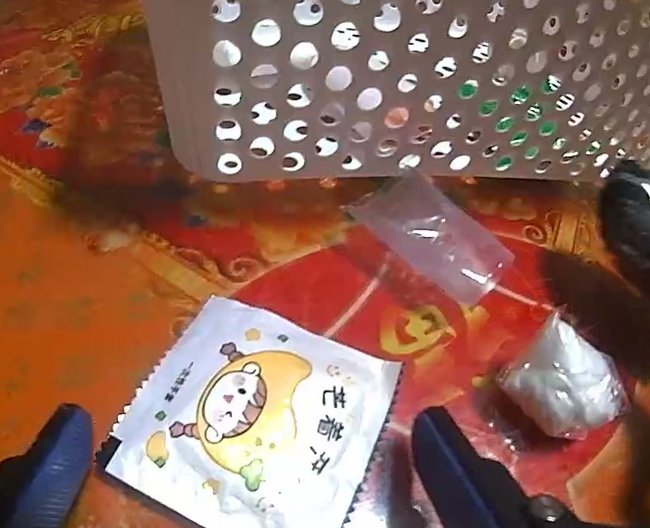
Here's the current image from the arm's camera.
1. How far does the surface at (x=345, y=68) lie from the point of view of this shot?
13.9 cm
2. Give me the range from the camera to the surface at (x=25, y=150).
19.5 cm
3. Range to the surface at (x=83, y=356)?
13.1 cm
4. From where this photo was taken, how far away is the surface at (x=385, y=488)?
12.0 cm
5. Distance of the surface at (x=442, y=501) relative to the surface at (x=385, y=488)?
2.7 cm
